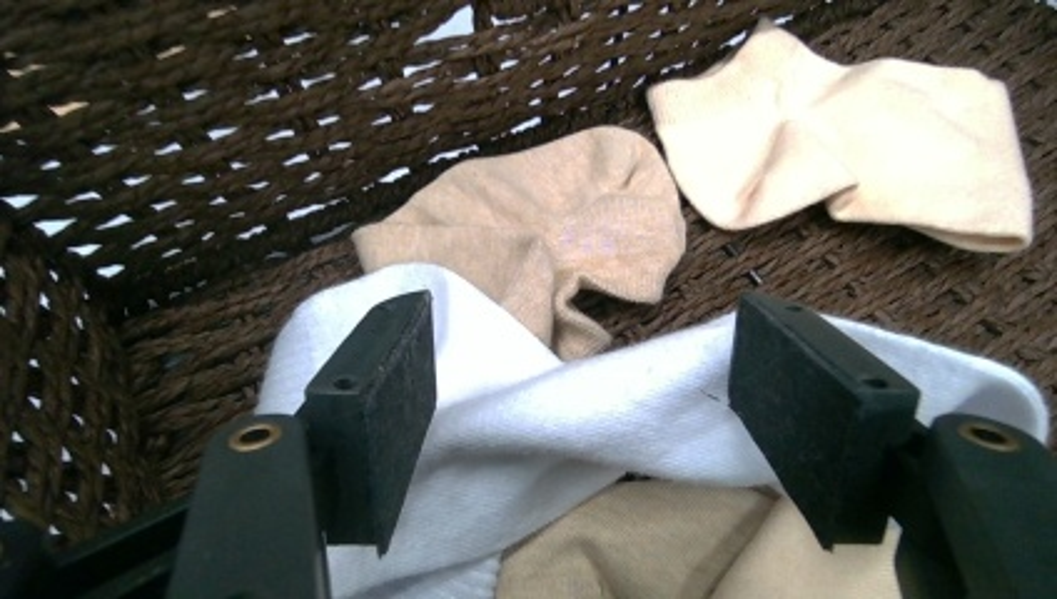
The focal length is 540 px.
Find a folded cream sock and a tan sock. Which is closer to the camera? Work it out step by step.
Folded cream sock: at (858, 138), depth: about 18.1 cm
Tan sock: at (649, 552), depth: about 12.9 cm
Depths: 12.9 < 18.1
Closer: tan sock
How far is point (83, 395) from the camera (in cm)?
13.0
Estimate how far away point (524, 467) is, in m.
0.12
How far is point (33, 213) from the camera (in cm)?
13.6
